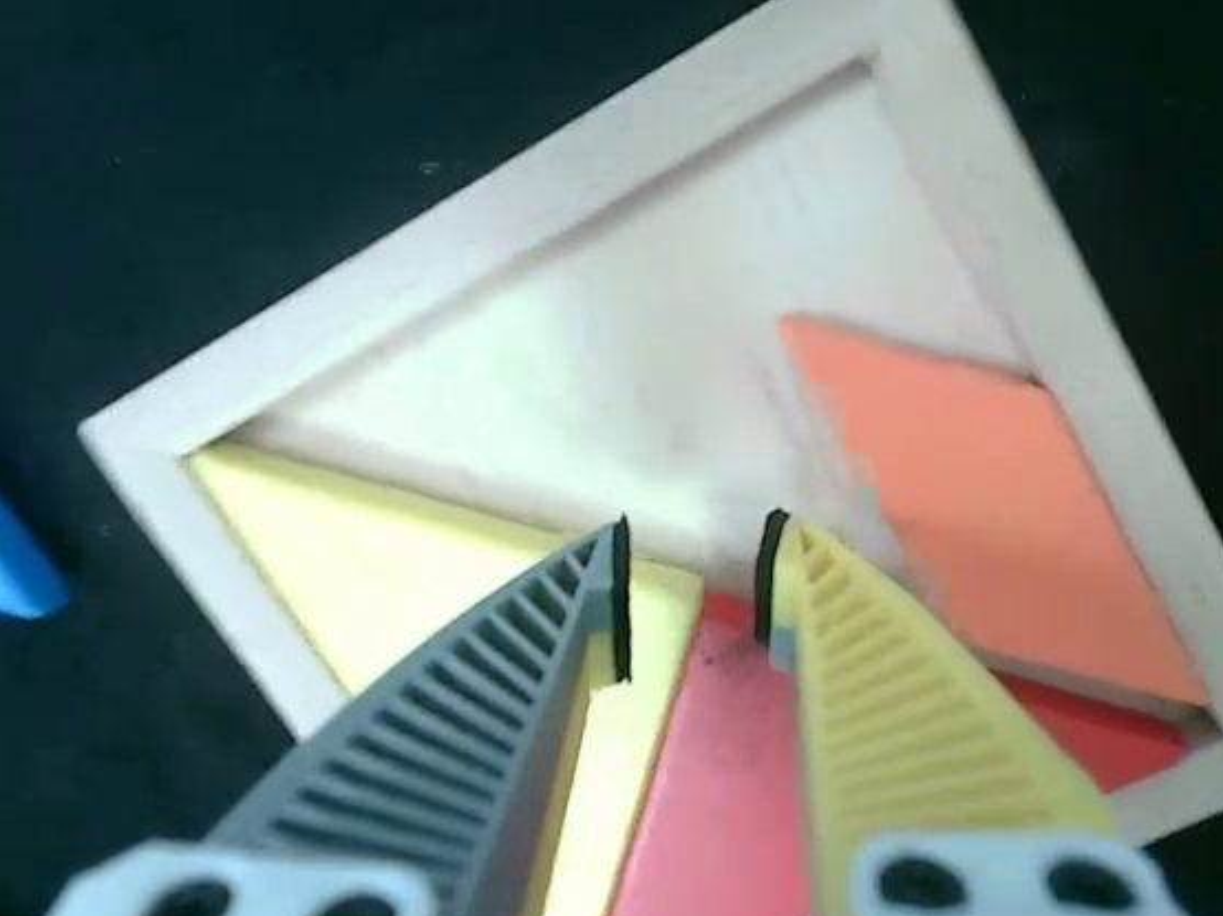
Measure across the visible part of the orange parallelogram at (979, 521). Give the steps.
Physical size ≈ 2.5 cm
Edge pixels: (913, 561), (1084, 461)
Apparent size = √((1084 - 913)² + (561 - 461)²) = 198 px
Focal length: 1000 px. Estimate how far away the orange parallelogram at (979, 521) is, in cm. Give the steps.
Depth = focal length · physical size / apparent size = 1000 · 2.5 / 198 = 12.6 cm
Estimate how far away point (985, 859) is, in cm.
7.3
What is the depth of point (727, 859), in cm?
14.1
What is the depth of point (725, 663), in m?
0.135
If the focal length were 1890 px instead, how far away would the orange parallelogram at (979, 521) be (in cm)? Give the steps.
Depth = focal length · physical size / apparent size = 1890 · 2.5 / 198 = 23.9 cm
